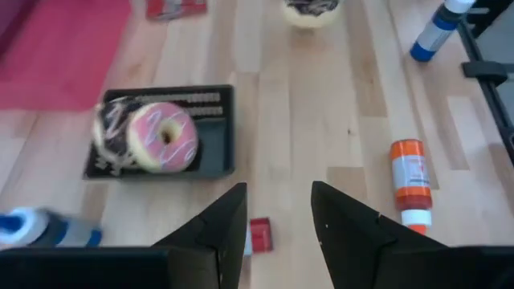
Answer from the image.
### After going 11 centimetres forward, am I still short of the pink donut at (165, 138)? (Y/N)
Y

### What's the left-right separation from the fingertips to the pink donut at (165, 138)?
Left 11.4 centimetres

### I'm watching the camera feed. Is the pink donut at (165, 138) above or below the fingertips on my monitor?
Above

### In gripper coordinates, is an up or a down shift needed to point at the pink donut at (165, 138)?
Down

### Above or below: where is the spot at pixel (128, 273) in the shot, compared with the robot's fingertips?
Below

